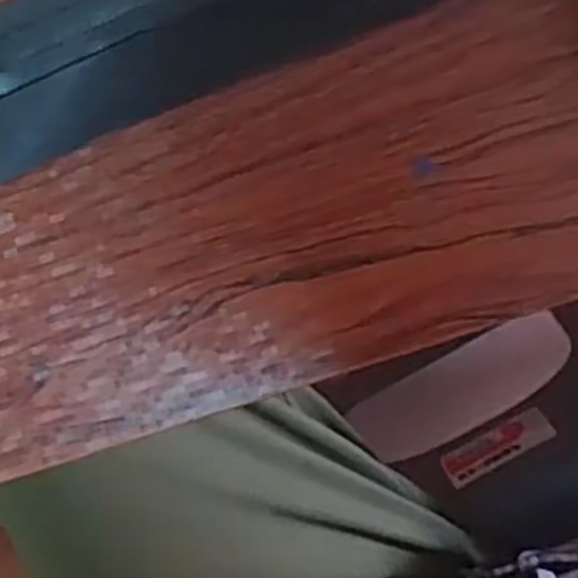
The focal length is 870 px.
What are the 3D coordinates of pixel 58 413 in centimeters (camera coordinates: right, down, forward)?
(-5.8, 3.1, 22.0)

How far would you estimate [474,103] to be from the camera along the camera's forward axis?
20.2cm

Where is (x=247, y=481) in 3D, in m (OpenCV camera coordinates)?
(-0.016, 0.071, 0.339)

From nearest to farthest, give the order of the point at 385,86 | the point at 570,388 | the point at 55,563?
the point at 385,86, the point at 55,563, the point at 570,388

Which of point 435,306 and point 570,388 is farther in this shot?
point 570,388

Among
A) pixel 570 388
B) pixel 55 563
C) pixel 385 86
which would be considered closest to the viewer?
pixel 385 86

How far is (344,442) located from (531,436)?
156mm

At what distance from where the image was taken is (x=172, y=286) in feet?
0.697

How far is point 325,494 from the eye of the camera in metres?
0.358

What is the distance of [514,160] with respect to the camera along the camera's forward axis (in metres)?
0.203

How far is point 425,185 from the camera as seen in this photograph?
203 millimetres

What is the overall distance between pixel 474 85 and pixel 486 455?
33.5 centimetres

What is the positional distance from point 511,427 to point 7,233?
1.200ft

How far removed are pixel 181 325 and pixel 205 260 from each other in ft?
0.058

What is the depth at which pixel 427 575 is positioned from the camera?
37.0 cm

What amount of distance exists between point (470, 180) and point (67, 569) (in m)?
0.221

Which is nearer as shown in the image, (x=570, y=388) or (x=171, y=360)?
(x=171, y=360)

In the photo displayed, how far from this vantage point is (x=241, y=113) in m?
0.200

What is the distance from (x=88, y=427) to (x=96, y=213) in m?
0.054

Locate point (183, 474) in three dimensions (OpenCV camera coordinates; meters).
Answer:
(-0.039, 0.067, 0.325)

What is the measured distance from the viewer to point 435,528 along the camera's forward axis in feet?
1.270

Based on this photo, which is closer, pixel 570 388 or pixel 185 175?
pixel 185 175

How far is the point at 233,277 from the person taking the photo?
212mm
